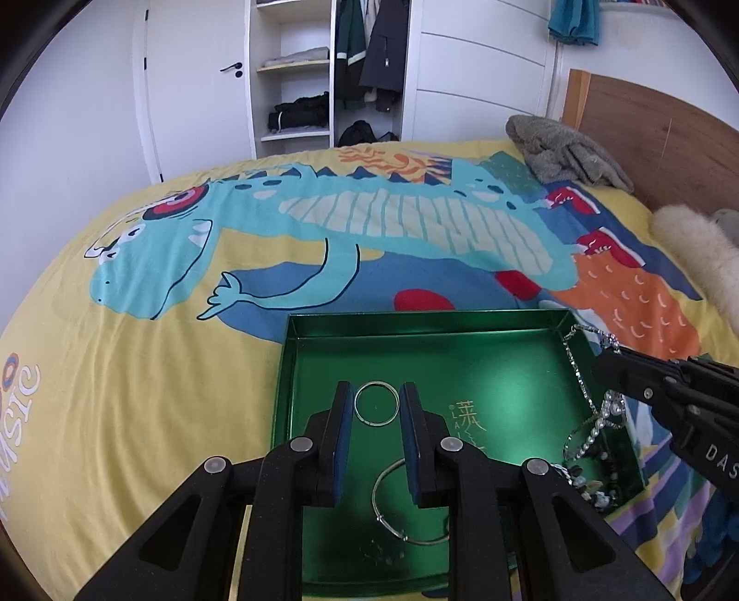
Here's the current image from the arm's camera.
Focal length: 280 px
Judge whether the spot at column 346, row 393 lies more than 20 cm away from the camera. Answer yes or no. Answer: No.
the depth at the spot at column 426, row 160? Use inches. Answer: About 27.6 in.
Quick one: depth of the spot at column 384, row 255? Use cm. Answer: About 35.6 cm.
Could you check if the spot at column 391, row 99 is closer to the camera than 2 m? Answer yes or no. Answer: Yes.
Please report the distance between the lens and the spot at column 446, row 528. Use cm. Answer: About 15.4 cm.
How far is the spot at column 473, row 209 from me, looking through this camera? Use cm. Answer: About 47.3 cm.
